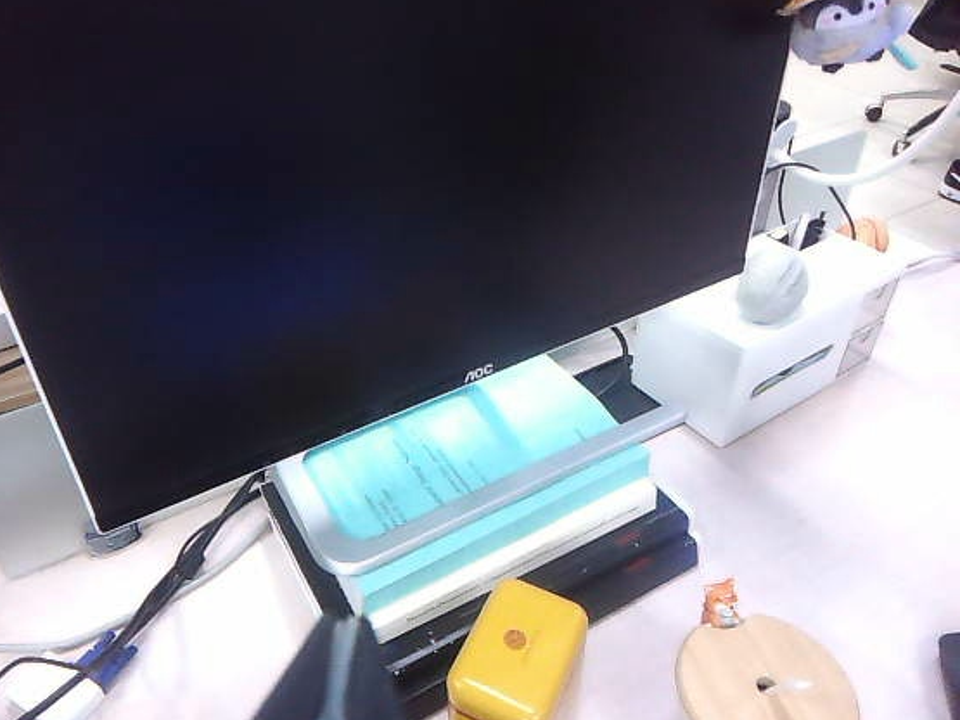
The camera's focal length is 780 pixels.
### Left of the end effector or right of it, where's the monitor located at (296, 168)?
left

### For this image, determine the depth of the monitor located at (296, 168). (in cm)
I'd estimate 41.5 cm.

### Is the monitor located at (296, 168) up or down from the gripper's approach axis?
Move down.

